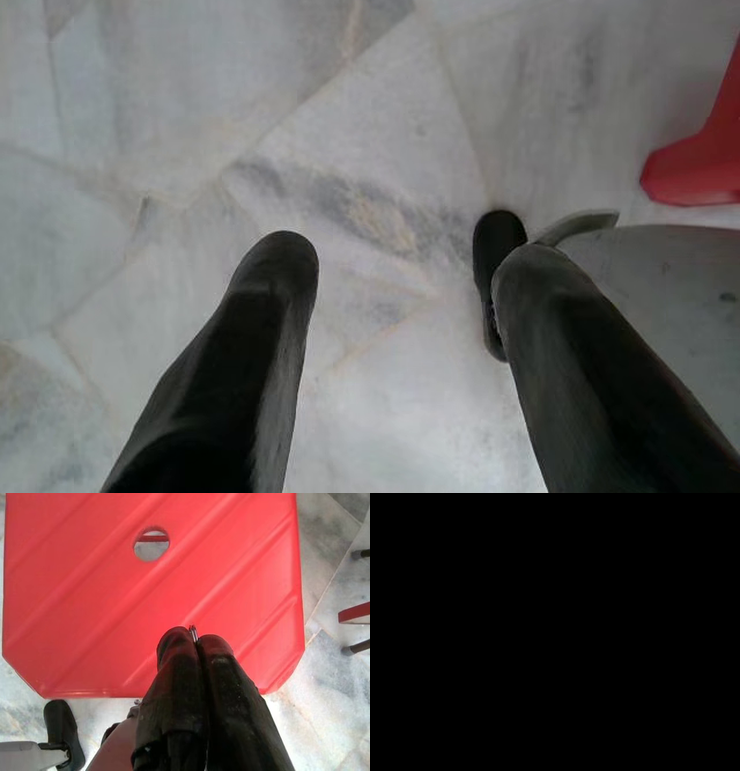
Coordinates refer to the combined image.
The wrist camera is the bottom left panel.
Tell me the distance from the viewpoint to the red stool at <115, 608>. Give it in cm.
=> It's about 18.7 cm away.
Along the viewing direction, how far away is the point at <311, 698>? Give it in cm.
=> The depth is 60.5 cm.
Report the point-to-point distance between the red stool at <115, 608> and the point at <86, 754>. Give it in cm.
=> Around 57.6 cm.
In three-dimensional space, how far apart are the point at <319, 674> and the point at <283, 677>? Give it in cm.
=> It's about 51.7 cm.
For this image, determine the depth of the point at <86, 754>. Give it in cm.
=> 60.2 cm from the camera.
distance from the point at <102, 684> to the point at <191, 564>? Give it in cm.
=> Somewhere around 12.1 cm.
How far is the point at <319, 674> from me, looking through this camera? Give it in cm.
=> The camera is 60.8 cm from the point at <319, 674>.
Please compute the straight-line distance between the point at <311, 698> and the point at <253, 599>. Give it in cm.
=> It's about 54.9 cm.
